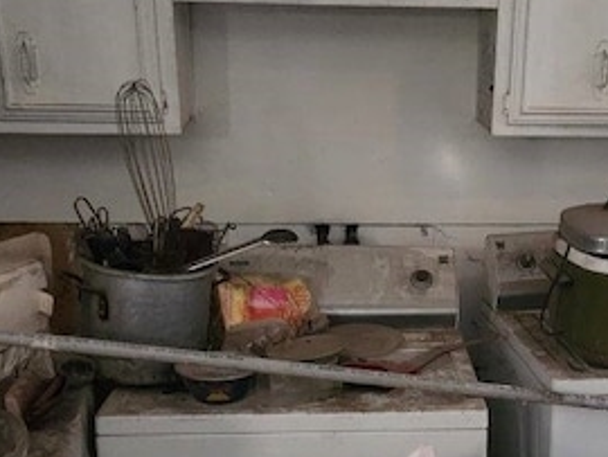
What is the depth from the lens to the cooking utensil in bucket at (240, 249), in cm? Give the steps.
Opposite edges: (185, 267), (297, 234)
Physical span parallel to the image plane ≈ 27.5 cm
Span in the image = √((297 - 185)² + (267 - 234)²) = 117 px
Focal length ≈ 840 px
Depth = focal length · physical span / span in the image = 840 · 27.5 / 117 = 197.4 cm
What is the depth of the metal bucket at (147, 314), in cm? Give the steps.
Opposite edges: (79, 322), (212, 322)
Physical span parallel to the image plane ≈ 28.4 cm
Span in the image = 212 - 79 = 133 px
Depth = focal length · physical span / span in the image = 840 · 28.4 / 133 = 179.4 cm
